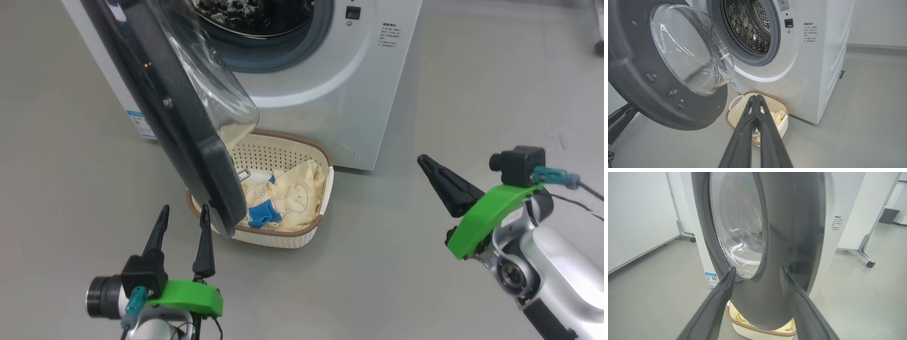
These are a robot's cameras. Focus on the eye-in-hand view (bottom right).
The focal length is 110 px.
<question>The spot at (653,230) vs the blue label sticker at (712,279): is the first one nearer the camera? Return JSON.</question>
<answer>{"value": false}</answer>
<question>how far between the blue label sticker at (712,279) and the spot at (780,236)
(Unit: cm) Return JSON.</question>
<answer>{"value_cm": 59.8}</answer>
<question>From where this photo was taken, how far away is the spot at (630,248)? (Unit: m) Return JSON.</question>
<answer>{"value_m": 0.815}</answer>
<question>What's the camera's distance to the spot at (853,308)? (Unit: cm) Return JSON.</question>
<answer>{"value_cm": 60.1}</answer>
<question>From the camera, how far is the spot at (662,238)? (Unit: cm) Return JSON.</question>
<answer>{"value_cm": 106.1}</answer>
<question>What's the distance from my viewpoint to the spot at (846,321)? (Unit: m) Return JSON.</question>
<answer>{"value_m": 0.540}</answer>
